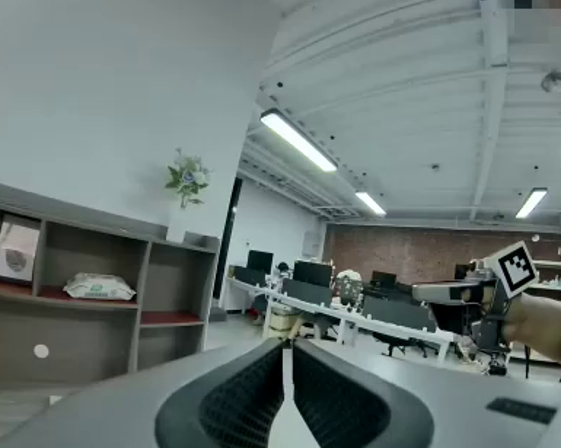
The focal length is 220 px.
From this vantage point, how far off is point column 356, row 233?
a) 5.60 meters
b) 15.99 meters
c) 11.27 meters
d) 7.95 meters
a) 5.60 meters
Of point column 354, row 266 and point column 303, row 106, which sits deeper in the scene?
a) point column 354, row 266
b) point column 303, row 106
a) point column 354, row 266
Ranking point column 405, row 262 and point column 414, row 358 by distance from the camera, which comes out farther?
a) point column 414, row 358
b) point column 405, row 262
b) point column 405, row 262
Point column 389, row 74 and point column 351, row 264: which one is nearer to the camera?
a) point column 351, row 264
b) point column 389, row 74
b) point column 389, row 74
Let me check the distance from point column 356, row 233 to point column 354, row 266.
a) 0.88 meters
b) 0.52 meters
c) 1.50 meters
a) 0.88 meters
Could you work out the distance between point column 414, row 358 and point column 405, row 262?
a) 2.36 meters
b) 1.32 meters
a) 2.36 meters
